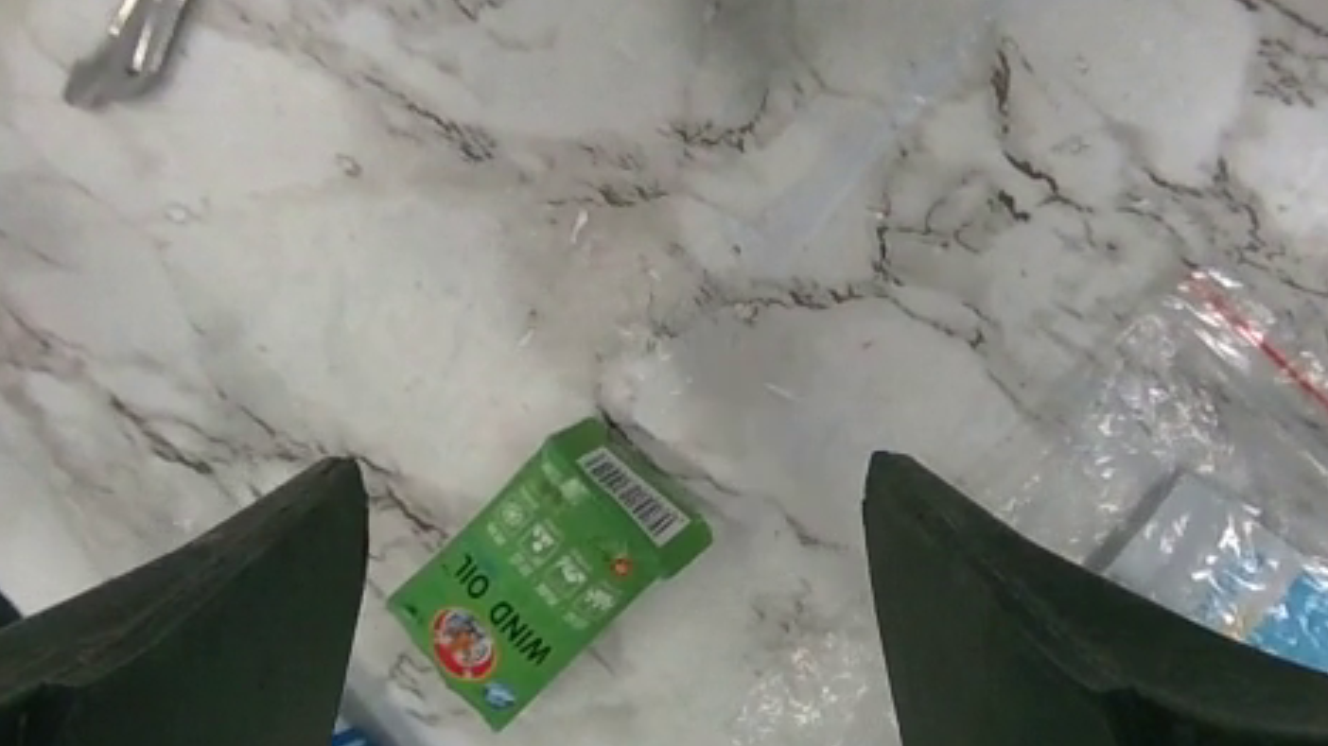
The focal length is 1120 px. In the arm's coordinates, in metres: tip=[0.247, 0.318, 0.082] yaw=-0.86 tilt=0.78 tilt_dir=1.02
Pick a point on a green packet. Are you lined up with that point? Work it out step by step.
Green packet: pixel (588, 526)
Spot straight below the gripper: (726, 387)
Gap right in the picture: about -0.020 m
Gap up in the picture: about -0.022 m
Picture right, in the arm's axes = (cos(yaw), sin(yaw)) = (cos(-0.86), sin(-0.86)) = (0.652, -0.758)
Picture up, in the arm's axes = (-sin(yaw), cos(yaw)) = (0.758, 0.652)
Move = gap right * picture right + gap up * picture up = -0.020 * (0.652, -0.758) + (-0.022) * (0.758, 0.652) = (-0.030, 0.001) m
Goal = tip + move = (0.247, 0.318) + (-0.030, 0.001) = (0.217, 0.319) m
Length of the move = sqrt((-0.030)^2 + 0.001^2) = 0.030 m
Lined up (within 0.02 m)? 0.030 >= 0.02, so no
